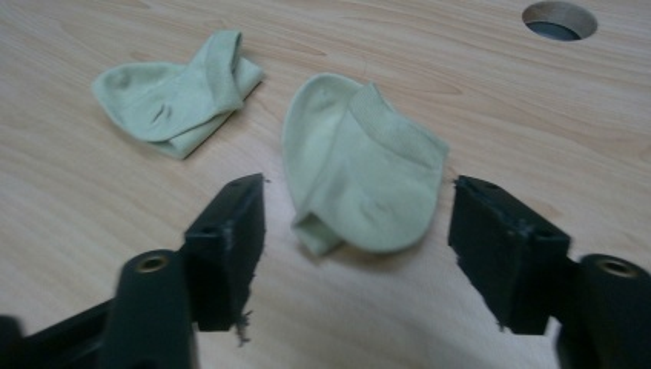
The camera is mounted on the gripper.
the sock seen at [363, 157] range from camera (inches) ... 6.8
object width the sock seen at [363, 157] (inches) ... 3.3
